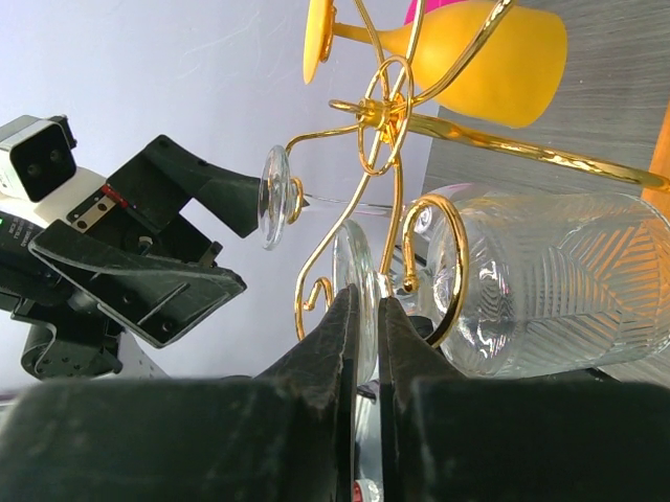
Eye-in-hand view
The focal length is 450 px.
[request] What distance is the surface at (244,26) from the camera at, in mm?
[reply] 696 millimeters.
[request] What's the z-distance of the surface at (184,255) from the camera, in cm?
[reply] Close to 34.8 centimeters.
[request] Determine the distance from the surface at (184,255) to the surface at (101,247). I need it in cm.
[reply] Straight line: 6.8 centimeters.
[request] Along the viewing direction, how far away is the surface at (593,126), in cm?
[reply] The depth is 46.3 centimeters.
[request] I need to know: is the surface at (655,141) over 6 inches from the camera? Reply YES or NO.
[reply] YES
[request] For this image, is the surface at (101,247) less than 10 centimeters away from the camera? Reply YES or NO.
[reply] NO
